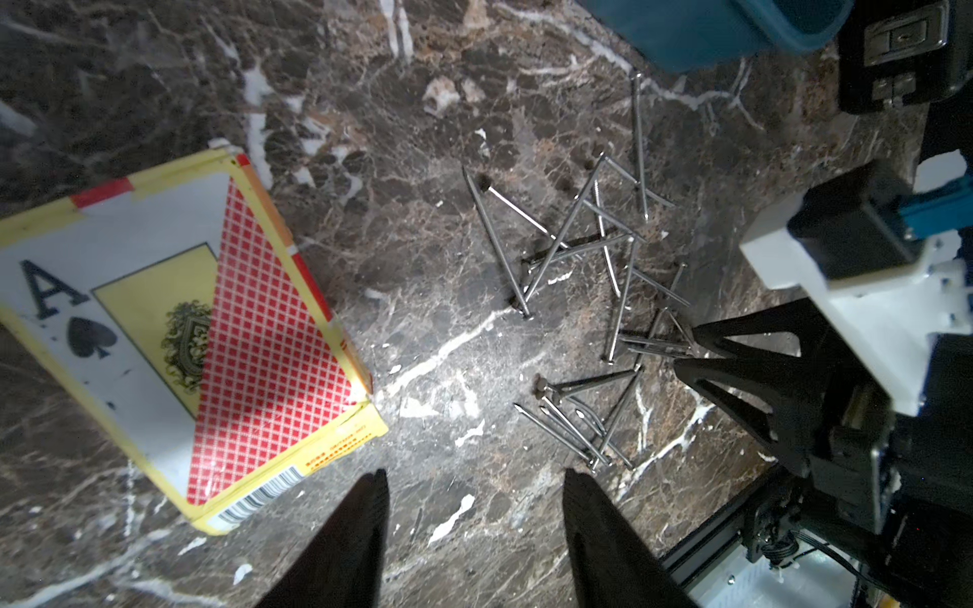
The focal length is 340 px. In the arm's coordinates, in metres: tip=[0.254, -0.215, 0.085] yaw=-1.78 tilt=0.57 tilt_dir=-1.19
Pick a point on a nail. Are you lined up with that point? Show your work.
Nail: pixel (474, 191)
Where the gripper would land: (405, 389)
Gap right in the picture ~ 0.033 m
Gap up in the picture ~ 0.084 m
Picture right, in the arm's axes = (cos(yaw), sin(yaw)) = (cos(-1.78), sin(-1.78)) = (-0.208, -0.978)
Picture up, in the arm's axes = (-sin(yaw), cos(yaw)) = (0.978, -0.208)
Move = gap right * picture right + gap up * picture up = 0.033 * (-0.208, -0.978) + 0.084 * (0.978, -0.208) = (0.075, -0.050) m
New position = tip + move = (0.254, -0.215) + (0.075, -0.050) = (0.329, -0.265) m
Length of the move = sqrt(0.075**2 + (-0.050)**2) = 0.090 m
Lined up (within 0.02 m)? 0.090 >= 0.02, so no
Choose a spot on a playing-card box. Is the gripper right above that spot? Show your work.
Playing-card box: pixel (163, 300)
Where the gripper would land: (405, 389)
Gap right in the picture ~ -0.075 m
Gap up in the picture ~ 0.048 m
Picture right, in the arm's axes = (cos(yaw), sin(yaw)) = (cos(-1.78), sin(-1.78)) = (-0.208, -0.978)
Picture up, in the arm's axes = (-sin(yaw), cos(yaw)) = (0.978, -0.208)
Move = gap right * picture right + gap up * picture up = -0.075 * (-0.208, -0.978) + 0.048 * (0.978, -0.208) = (0.063, 0.063) m
New position = tip + move = (0.254, -0.215) + (0.063, 0.063) = (0.317, -0.152) m
Length of the move = sqrt(0.063**2 + 0.063**2) = 0.089 m
Lined up (within 0.02 m)? 0.089 >= 0.02, so no
